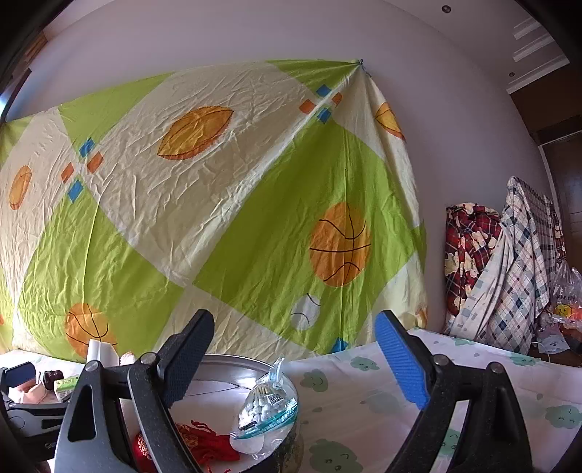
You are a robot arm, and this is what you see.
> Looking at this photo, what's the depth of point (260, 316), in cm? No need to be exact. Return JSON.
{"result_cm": 40}
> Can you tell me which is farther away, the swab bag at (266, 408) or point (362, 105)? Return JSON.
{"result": "point (362, 105)"}
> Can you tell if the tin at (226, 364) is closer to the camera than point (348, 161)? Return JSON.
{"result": true}
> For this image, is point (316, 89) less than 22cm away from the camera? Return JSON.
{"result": false}
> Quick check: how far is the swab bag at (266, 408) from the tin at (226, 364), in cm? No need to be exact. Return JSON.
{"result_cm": 17}
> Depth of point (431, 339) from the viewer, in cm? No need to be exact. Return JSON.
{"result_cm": 38}
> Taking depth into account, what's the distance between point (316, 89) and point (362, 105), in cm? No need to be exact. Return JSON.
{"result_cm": 13}
